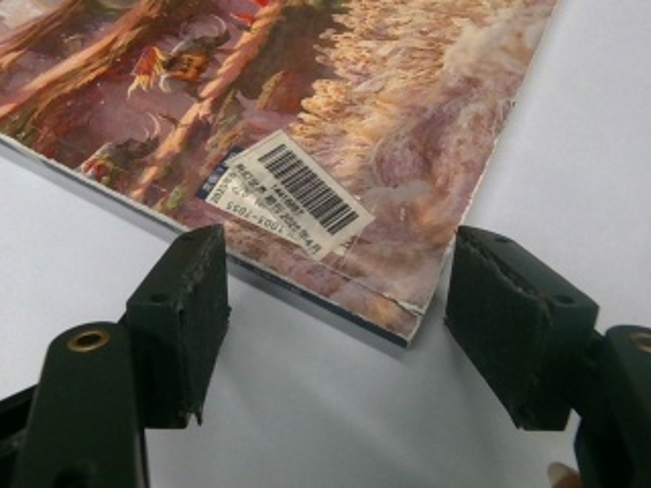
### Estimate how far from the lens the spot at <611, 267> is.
115 millimeters

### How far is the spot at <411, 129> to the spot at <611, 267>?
61 millimeters

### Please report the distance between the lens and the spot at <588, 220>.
121 millimeters

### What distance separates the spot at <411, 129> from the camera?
114 millimeters

